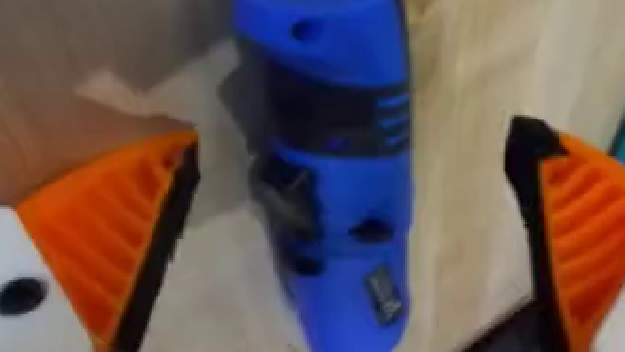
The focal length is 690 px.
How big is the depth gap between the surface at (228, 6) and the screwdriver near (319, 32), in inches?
1.0 inches
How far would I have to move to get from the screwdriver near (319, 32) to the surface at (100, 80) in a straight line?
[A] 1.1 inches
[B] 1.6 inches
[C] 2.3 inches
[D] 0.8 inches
C
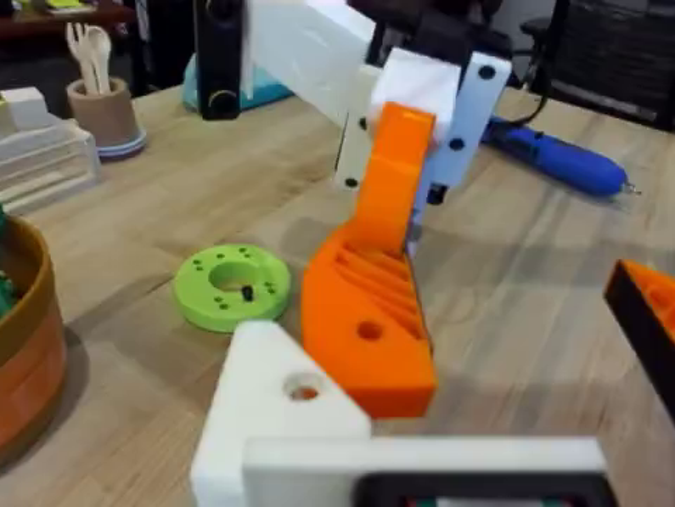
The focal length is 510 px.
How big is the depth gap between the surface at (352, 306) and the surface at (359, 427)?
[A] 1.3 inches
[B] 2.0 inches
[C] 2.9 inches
A
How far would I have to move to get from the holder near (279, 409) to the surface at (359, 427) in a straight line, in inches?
0.6 inches
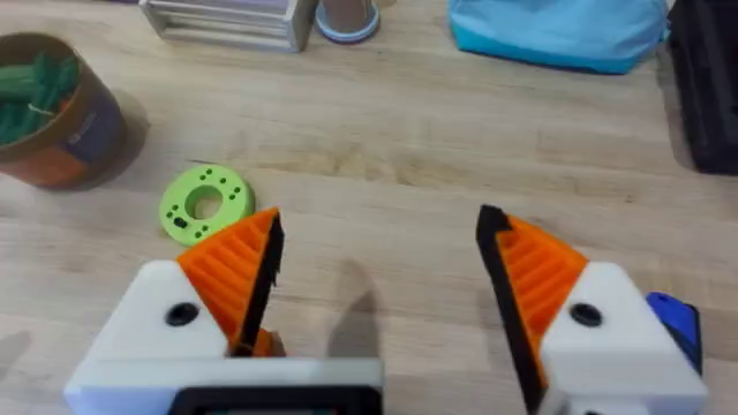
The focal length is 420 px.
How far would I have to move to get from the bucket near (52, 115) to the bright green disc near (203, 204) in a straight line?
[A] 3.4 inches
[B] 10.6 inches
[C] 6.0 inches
C
